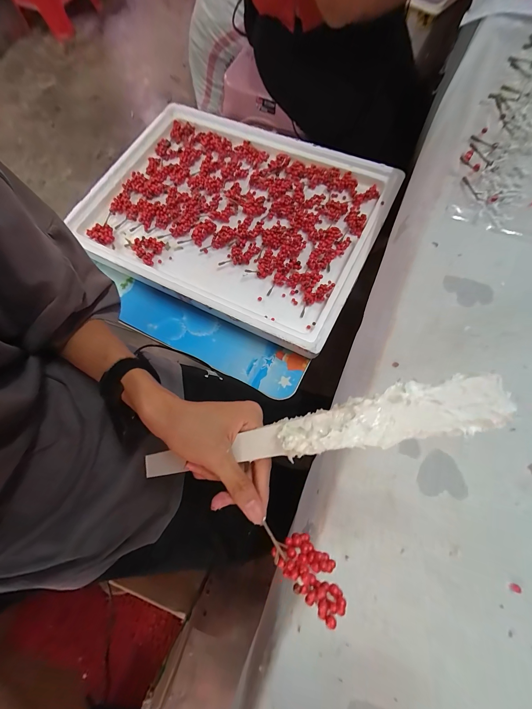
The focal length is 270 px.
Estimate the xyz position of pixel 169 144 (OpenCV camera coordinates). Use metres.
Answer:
(-0.235, -0.512, 0.665)

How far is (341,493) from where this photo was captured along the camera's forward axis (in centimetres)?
26.2

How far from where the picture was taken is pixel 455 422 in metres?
0.155

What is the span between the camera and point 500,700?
220mm

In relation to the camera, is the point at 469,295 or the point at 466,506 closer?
the point at 466,506

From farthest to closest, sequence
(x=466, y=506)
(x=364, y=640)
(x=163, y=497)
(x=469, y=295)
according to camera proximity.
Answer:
(x=163, y=497)
(x=469, y=295)
(x=466, y=506)
(x=364, y=640)

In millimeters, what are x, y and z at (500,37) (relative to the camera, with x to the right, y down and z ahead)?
(379, -511, 440)

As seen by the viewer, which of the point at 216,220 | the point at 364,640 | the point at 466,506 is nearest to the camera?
the point at 364,640

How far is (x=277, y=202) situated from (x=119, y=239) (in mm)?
351

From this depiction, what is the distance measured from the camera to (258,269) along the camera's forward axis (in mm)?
536

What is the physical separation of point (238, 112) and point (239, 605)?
1.482 m

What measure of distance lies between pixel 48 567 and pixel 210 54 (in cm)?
182.5

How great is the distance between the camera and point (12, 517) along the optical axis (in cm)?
29.5

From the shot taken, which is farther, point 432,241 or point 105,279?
point 105,279

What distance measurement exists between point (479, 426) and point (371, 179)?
619 millimetres

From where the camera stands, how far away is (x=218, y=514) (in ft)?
1.401

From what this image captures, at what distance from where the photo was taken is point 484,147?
37.1 centimetres

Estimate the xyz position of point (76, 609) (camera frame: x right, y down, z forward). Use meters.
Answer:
(-0.494, 0.663, 0.710)

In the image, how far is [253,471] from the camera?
0.236 meters

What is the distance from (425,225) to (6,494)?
57.6cm

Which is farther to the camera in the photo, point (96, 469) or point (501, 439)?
point (96, 469)

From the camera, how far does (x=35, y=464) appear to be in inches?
12.04

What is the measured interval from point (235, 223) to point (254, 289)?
167 millimetres
